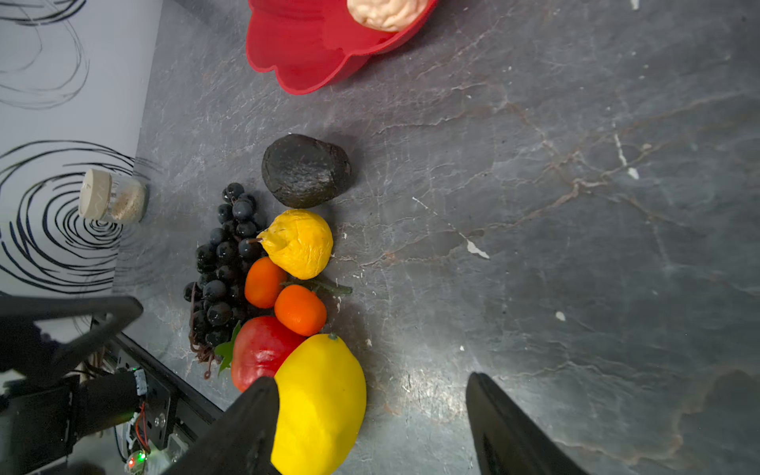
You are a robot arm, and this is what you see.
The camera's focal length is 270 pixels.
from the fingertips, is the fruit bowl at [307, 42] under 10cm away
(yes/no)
no
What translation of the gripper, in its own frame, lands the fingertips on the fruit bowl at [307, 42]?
6.3cm left, 13.1cm up, 26.9cm forward
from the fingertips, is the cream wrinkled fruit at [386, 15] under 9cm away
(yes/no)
no
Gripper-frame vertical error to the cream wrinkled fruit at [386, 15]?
13.2cm up
